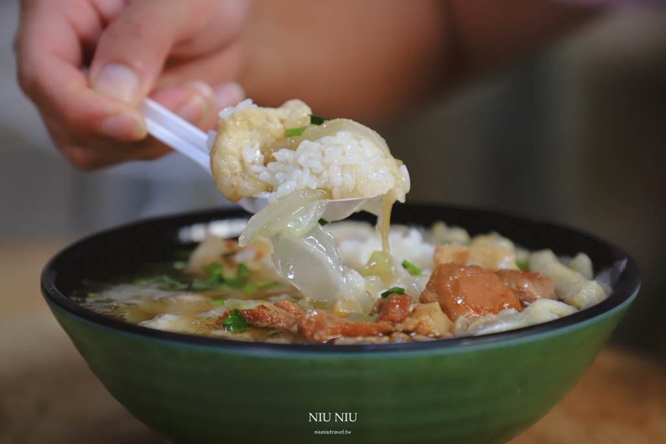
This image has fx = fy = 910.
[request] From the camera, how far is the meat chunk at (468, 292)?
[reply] About 0.269 m.
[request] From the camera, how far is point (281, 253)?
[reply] About 0.287 m.
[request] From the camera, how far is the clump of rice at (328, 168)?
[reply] About 0.279 m.
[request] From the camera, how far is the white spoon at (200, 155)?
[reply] About 0.326 m.
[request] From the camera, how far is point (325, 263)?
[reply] About 0.284 m.
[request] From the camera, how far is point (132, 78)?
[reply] About 0.336 m.
